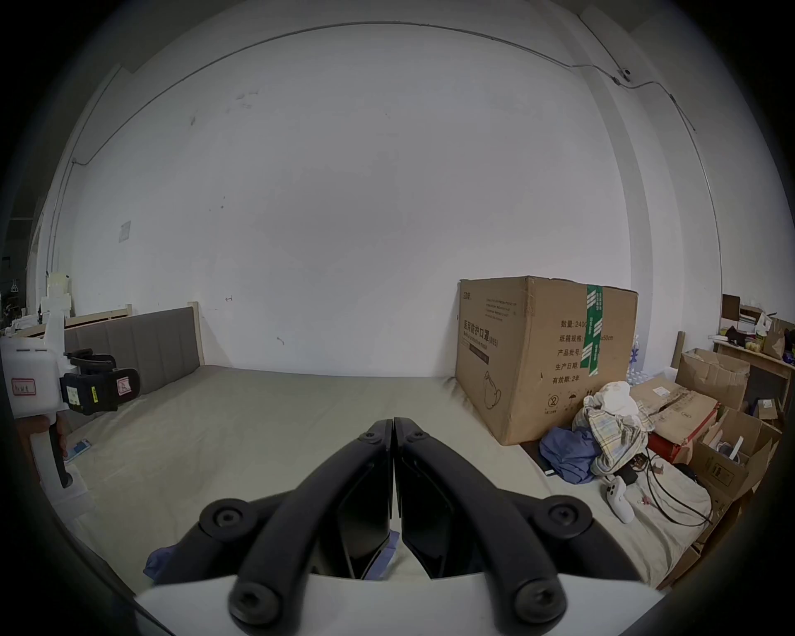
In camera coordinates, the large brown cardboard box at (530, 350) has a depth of 22in.
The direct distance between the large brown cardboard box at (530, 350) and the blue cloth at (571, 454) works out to 12in.
